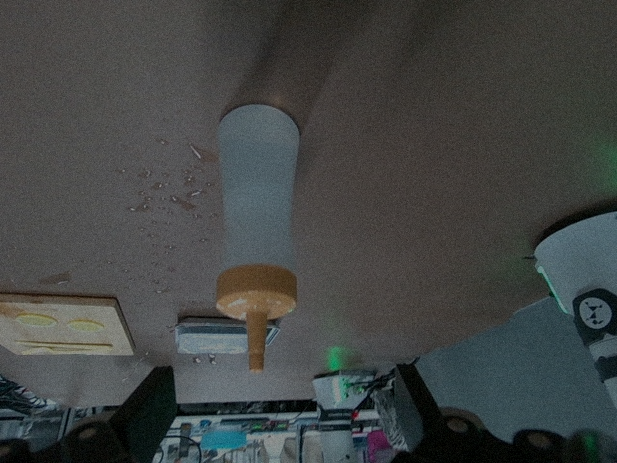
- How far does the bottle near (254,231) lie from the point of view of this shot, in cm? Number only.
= 24.6
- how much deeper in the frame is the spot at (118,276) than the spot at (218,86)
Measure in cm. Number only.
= 26.7
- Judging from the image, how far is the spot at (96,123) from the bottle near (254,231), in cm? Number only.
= 17.6
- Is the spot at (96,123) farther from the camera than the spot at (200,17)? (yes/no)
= Yes.
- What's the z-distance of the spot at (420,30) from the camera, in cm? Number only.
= 25.3
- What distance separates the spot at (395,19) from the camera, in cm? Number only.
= 24.7
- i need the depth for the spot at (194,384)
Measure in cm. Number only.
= 134.1
